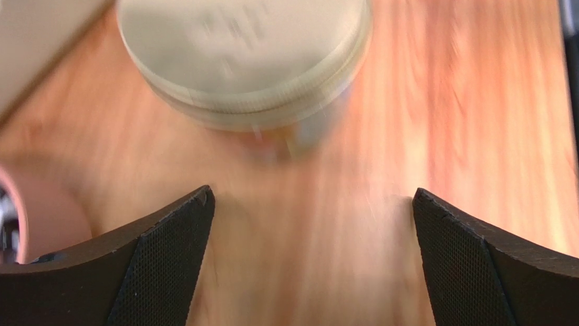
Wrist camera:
How far forward must the end effector still travel before its fingertips come level with the round metal lid?

About 0.011 meters.

L/R offset to the round metal lid from the tips?

0.021 meters to the left.

